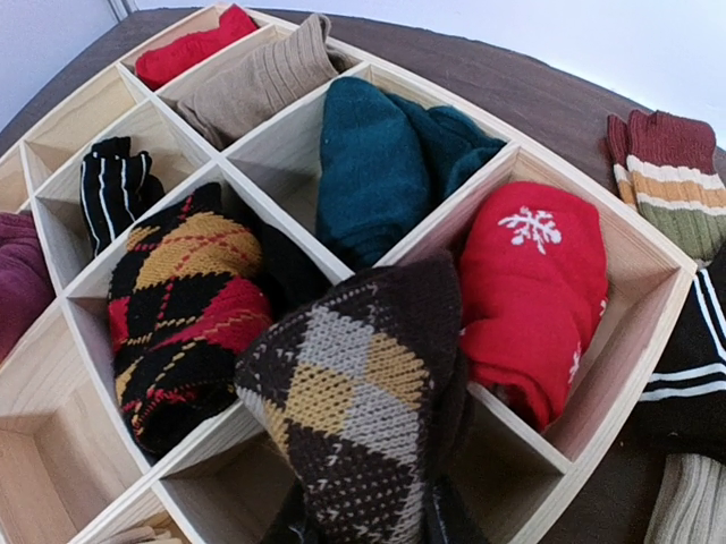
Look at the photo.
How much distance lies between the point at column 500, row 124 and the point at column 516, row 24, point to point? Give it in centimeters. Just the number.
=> 17.8
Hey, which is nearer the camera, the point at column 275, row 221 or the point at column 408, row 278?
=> point at column 408, row 278
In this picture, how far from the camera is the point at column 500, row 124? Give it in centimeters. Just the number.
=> 14.0
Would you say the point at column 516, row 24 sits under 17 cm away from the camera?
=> No
